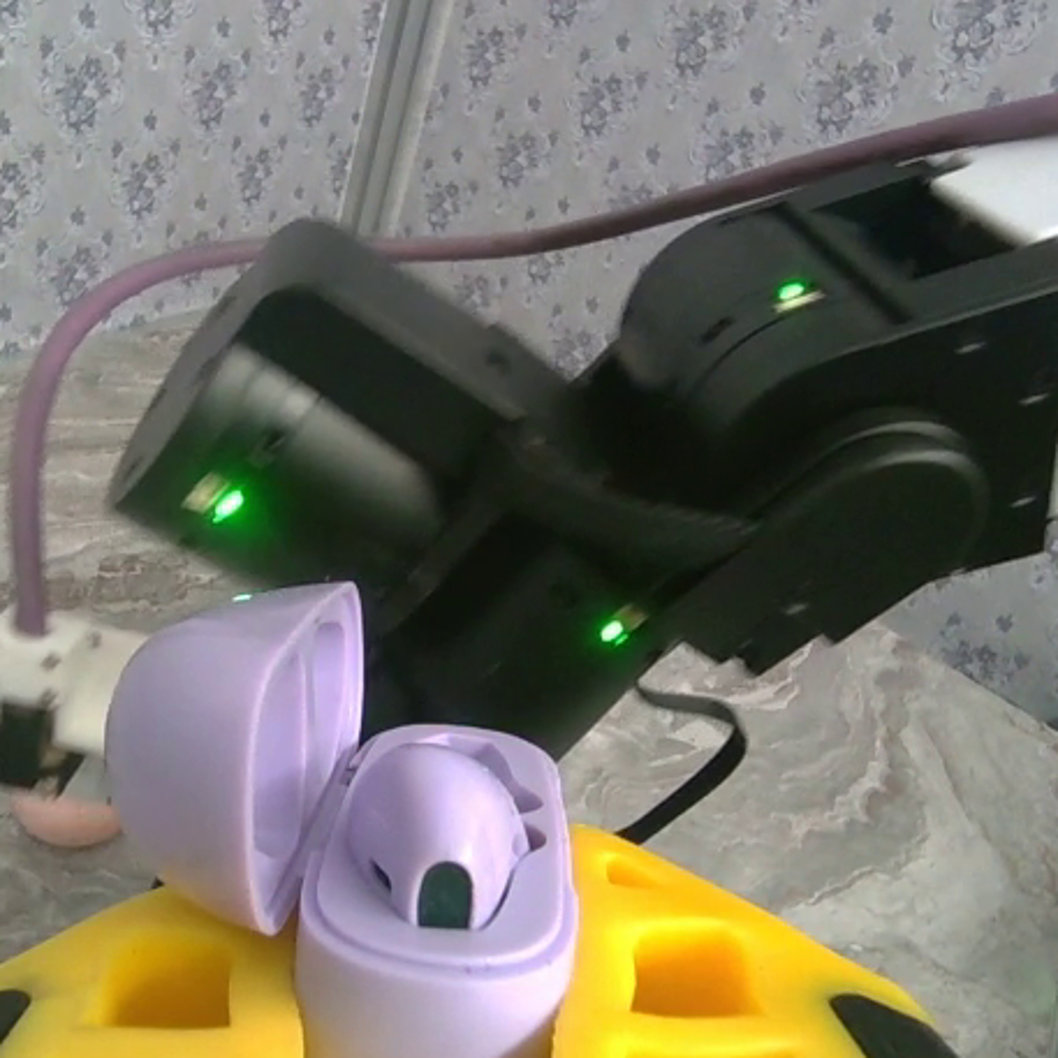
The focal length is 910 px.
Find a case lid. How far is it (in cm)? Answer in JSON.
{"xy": [225, 741], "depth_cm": 5.9}
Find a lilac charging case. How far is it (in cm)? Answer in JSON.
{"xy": [434, 985], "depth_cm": 5.7}
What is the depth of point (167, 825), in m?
0.061
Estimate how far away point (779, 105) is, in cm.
65.1
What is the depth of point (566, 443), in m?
0.176
